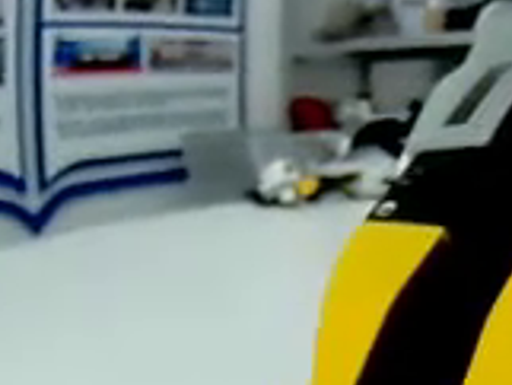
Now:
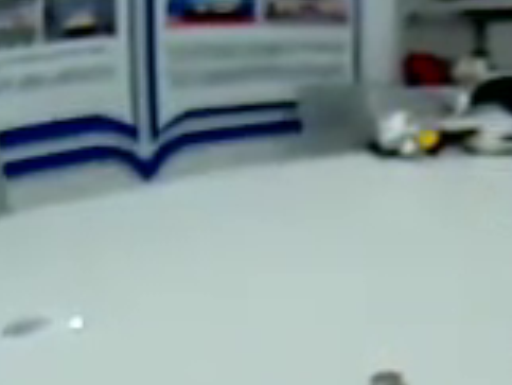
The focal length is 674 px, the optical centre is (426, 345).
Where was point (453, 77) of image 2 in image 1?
[336, 121]
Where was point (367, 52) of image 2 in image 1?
[251, 97]
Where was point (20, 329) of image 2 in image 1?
out of view
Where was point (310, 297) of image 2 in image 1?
[175, 359]
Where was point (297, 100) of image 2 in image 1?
[182, 148]
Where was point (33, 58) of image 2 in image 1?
out of view
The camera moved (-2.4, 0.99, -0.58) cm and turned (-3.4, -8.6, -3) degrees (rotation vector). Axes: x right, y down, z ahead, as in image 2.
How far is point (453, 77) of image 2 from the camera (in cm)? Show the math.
Same point in image 1: (336, 121)
Lens distortion: too large to triangulate
Estimated depth ~ 259.6 cm
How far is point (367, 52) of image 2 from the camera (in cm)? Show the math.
Same point in image 1: (251, 97)
Lens distortion: too large to triangulate
Estimated depth ~ 270.0 cm
